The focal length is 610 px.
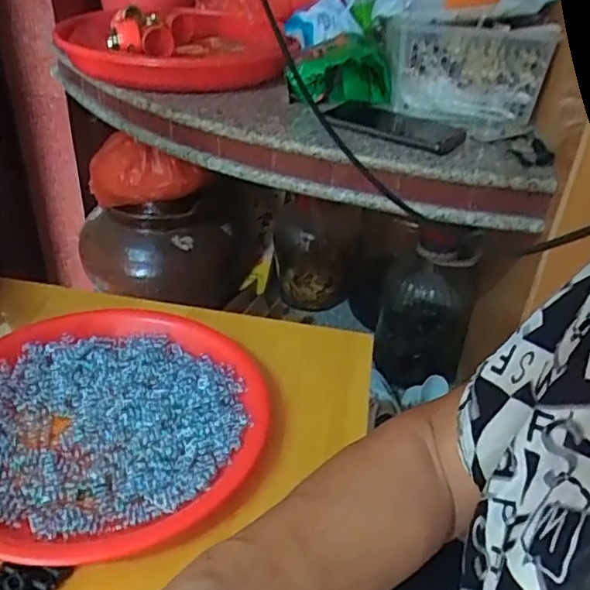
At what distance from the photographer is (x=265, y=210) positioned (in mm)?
1454

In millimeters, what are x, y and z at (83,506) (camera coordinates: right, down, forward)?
(-131, 131, 378)

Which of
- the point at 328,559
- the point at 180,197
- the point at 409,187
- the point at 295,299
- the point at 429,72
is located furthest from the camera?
the point at 295,299

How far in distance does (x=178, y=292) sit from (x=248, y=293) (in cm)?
24.6

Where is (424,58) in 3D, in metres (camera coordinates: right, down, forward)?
(0.161, -0.294, 0.759)

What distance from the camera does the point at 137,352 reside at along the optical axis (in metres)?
0.485

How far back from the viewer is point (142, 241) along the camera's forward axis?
1.105 metres

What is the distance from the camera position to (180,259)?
3.726 feet

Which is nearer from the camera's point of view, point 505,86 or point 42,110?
point 505,86

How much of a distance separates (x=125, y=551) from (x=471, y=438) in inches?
8.02

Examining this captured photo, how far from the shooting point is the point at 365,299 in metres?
1.381

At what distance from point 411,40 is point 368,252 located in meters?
0.618

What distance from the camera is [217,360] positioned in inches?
19.17

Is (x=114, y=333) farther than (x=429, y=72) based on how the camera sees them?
No

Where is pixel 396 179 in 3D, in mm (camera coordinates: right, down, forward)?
(115, -131, 690)

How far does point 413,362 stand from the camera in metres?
1.132

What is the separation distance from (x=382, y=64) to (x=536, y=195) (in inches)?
11.47

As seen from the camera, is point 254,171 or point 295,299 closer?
point 254,171

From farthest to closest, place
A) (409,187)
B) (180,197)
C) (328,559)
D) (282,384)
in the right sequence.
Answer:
(180,197)
(409,187)
(282,384)
(328,559)

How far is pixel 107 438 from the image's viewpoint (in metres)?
0.419

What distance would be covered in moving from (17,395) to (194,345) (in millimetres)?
136

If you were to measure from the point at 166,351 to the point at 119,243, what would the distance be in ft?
2.196

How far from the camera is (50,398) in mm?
447
